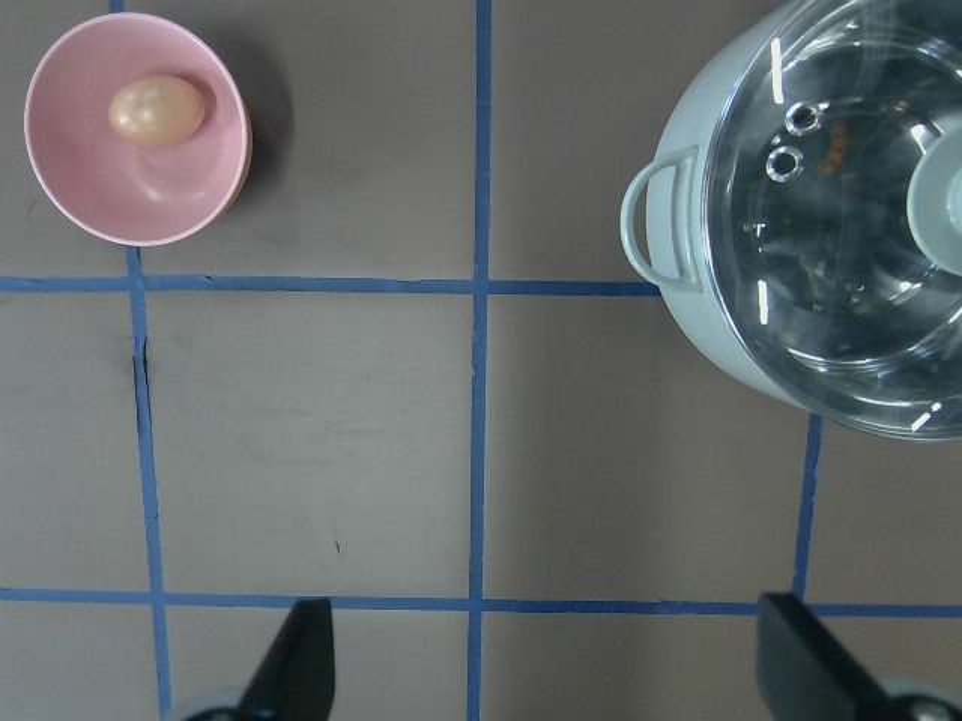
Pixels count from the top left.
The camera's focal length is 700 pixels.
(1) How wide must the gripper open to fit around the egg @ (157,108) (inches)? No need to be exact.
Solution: 2 inches
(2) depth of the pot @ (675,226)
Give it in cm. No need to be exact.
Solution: 36 centimetres
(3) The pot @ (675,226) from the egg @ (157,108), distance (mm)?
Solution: 327 millimetres
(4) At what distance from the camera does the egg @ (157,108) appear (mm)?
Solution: 436 millimetres
